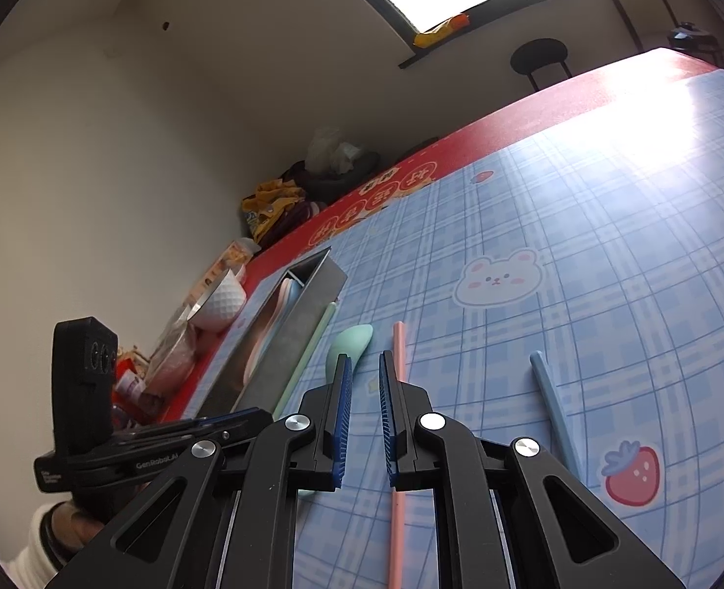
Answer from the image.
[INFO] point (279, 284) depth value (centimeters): 38
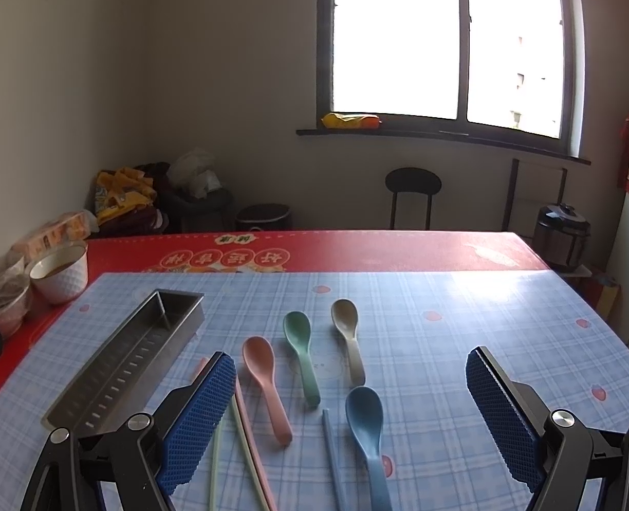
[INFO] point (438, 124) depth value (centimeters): 137
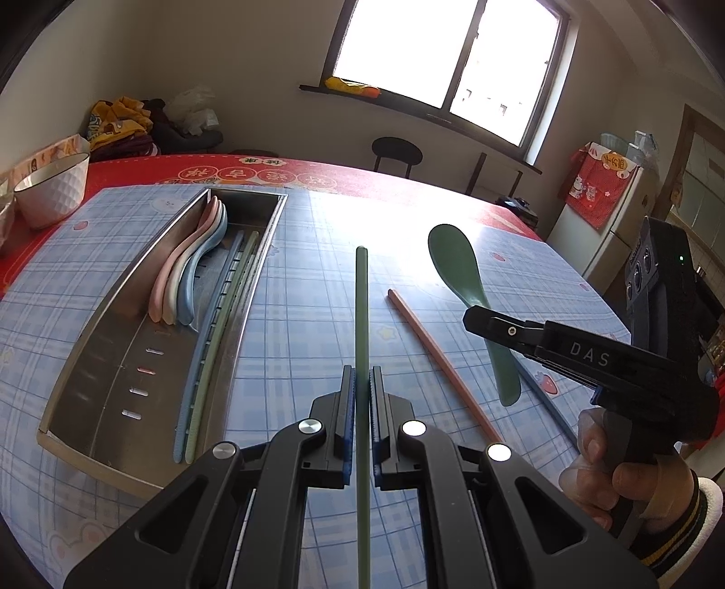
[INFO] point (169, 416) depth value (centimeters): 12
